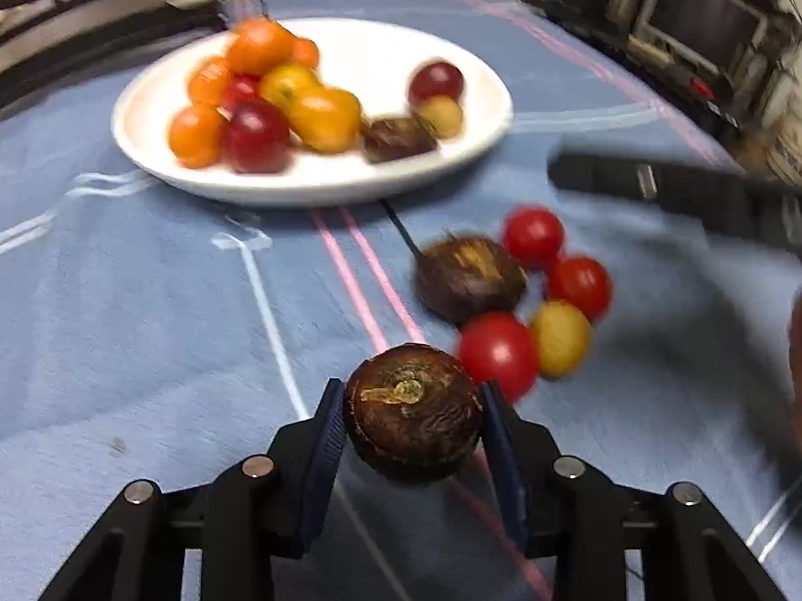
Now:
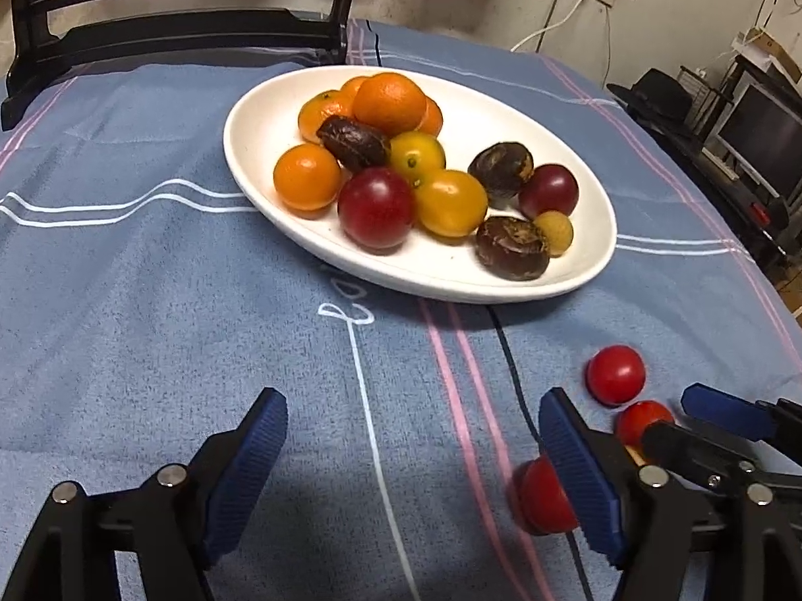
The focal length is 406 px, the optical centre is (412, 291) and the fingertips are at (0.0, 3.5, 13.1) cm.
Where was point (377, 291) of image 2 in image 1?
[269, 214]
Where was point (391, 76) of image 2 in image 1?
[252, 24]
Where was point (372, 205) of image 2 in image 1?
[248, 137]
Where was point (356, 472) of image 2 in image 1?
[261, 379]
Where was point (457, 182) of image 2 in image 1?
[323, 95]
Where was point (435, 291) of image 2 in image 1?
[320, 196]
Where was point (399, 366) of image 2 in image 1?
[296, 274]
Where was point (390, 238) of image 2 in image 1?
[271, 162]
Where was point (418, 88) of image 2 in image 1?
[283, 28]
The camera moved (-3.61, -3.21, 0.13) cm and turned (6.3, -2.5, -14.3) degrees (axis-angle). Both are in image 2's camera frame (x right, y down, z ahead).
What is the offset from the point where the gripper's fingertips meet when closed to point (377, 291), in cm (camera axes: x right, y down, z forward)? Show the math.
In image 1: (269, 214)
Lens distortion: too large to triangulate
Depth by eye ≈ 19.3 cm
Right of the camera = (x − centre x) × depth ÷ focal length = (377 − 412) × 19.3 ÷ 406 = -1.7 cm
Down from the camera = (y − centre y) × depth ÷ focal length = (291 − 291) × 19.3 ÷ 406 = 0.0 cm
From the fingertips = (right, down, depth) − fingertips = (-1.7, 0.0, 19.3) − (0.0, 3.5, 13.1) = (-1.7, -3.5, 6.2) cm
Would the fingertips close on that exact spot? no
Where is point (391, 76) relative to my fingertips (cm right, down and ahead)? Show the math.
In image 1: (252, 24)
Lens distortion: too large to triangulate
Depth by eye ≈ 21.8 cm
Right of the camera ≈ -1.2 cm
Down from the camera ≈ -12.8 cm
From the fingertips = (right, down, depth) − fingertips = (-1.2, -12.8, 21.8) − (0.0, 3.5, 13.1) = (-1.2, -16.3, 8.7) cm
Would the fingertips close on that exact spot? no
